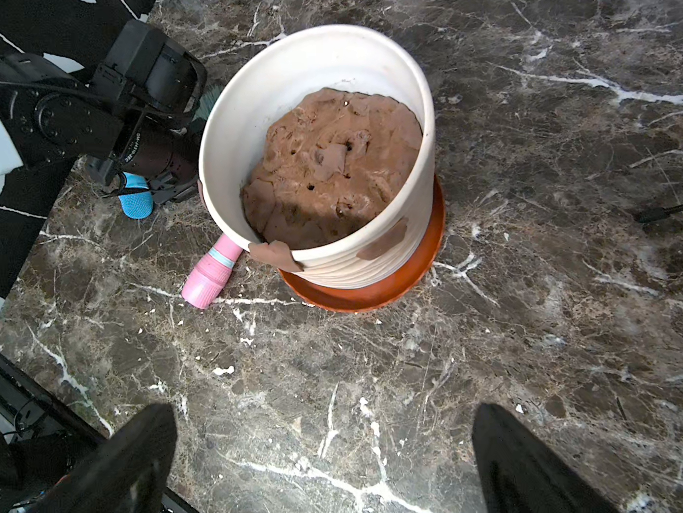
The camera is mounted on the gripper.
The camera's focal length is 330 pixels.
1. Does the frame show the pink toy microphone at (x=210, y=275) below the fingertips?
no
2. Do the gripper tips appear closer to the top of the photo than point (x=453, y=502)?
yes
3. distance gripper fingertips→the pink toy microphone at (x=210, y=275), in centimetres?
34.9
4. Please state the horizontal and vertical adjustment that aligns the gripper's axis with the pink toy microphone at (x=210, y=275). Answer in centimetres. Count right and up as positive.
[-14.0, -14.8]
